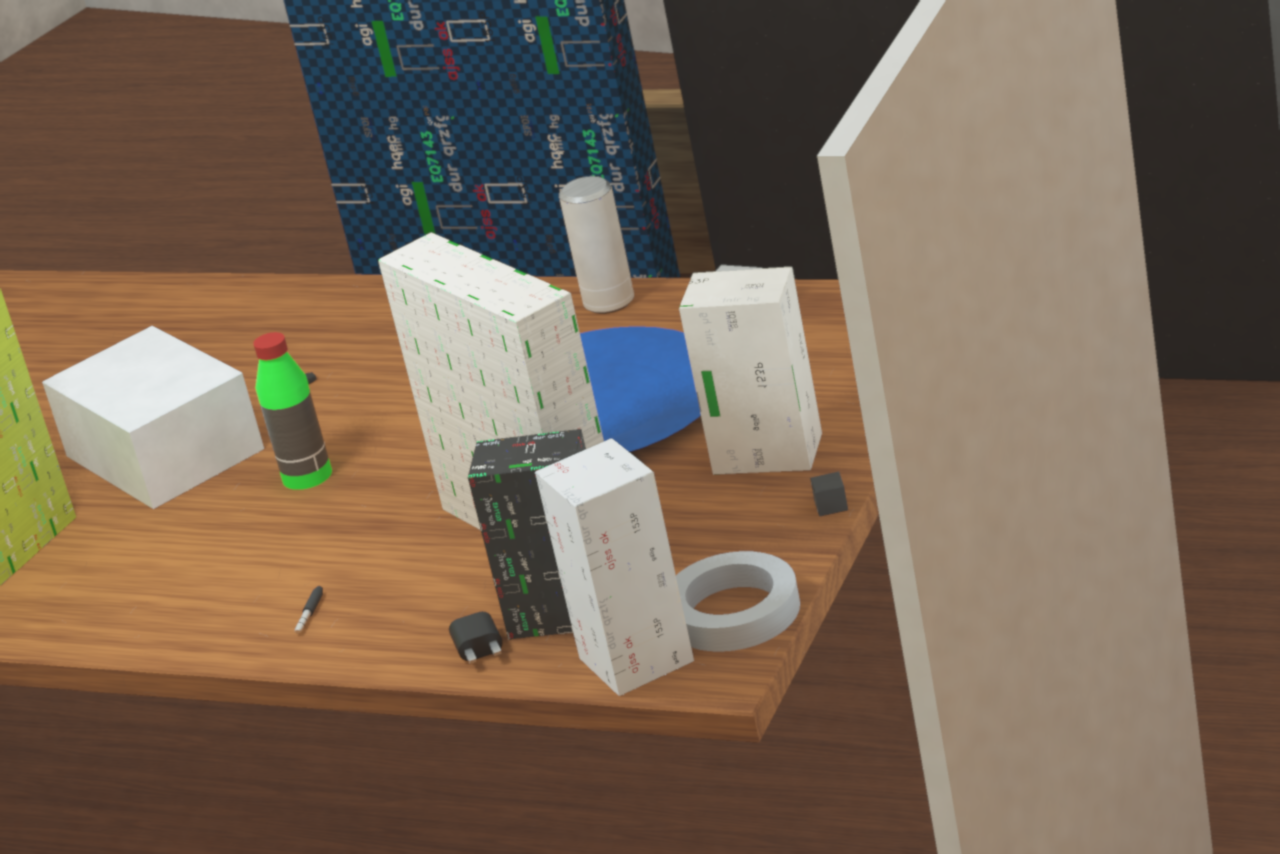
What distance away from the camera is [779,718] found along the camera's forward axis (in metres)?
3.62

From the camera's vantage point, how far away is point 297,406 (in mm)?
2820

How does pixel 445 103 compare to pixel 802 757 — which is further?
pixel 445 103

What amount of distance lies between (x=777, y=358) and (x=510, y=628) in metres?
0.34

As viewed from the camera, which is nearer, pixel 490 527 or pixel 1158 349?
pixel 490 527

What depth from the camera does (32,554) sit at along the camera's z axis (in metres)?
2.85

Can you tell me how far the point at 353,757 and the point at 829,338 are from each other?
108.3 cm

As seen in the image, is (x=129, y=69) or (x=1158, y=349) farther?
(x=129, y=69)

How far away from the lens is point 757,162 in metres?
4.18

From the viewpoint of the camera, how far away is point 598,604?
7.947 ft

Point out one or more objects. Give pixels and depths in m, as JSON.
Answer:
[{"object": "block", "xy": [829, 494], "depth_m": 2.637}]

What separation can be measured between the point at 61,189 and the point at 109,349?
2506 millimetres

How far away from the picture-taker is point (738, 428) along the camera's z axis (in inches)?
106.71

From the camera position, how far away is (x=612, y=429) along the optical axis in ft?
9.32

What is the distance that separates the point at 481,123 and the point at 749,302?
1634 mm

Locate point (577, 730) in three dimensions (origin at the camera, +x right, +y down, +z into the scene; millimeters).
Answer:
(-77, 373, 3681)

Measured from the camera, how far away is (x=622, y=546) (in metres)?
2.41

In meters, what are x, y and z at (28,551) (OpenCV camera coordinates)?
(-0.580, 0.118, 2.839)
